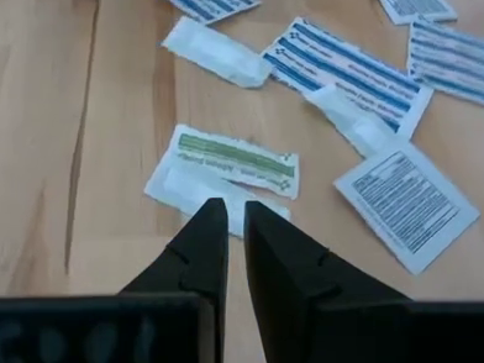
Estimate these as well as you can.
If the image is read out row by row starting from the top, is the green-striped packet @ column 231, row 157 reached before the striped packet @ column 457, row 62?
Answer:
no
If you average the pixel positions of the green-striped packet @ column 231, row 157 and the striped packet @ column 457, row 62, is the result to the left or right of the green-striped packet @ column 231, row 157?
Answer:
right
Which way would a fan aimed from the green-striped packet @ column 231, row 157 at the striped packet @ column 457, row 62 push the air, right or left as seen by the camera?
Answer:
right
